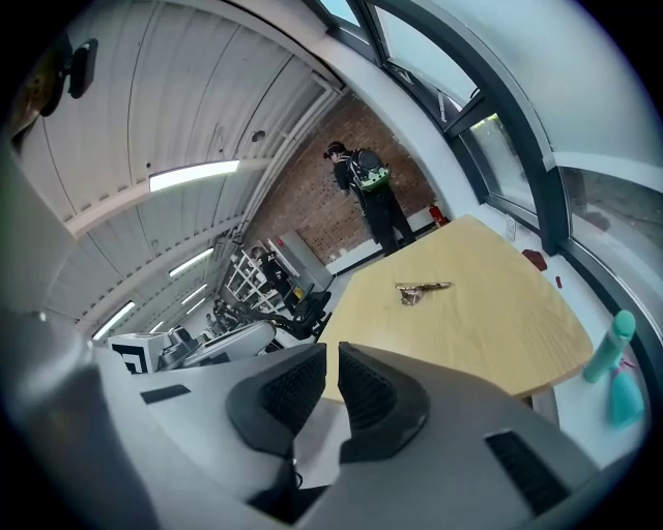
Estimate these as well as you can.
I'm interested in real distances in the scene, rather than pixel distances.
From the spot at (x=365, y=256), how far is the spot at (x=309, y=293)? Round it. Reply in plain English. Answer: Somewhere around 1.9 metres.
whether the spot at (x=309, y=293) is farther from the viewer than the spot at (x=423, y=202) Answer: no
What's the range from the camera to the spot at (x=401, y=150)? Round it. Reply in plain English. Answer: It's 2.0 metres away.
